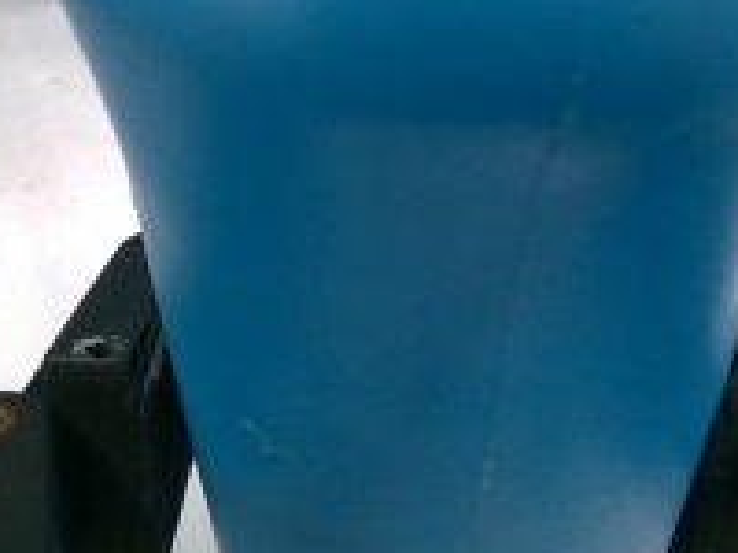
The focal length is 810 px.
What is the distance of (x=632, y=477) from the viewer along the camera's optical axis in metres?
0.068

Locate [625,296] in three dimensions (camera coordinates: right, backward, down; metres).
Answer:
(0.016, -0.052, 0.001)

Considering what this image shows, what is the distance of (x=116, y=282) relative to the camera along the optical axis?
0.087 meters

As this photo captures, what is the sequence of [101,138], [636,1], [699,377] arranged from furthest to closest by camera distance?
[101,138], [699,377], [636,1]

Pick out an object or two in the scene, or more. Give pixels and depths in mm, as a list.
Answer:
- bottle (481, 164): 44 mm

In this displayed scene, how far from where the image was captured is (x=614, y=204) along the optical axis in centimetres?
4.7

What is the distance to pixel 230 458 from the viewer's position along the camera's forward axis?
0.228ft

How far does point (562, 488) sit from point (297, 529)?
2.3 centimetres

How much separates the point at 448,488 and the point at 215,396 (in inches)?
0.78

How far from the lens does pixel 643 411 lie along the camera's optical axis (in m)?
0.062

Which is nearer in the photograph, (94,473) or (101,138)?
(94,473)

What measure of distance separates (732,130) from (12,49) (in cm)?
35.4

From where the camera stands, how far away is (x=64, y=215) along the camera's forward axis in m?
0.258

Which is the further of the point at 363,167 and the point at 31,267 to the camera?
the point at 31,267

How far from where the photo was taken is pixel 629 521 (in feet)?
0.239

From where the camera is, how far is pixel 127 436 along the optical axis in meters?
0.073

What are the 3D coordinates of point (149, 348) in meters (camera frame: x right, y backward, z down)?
(-0.022, -0.078, 0.007)
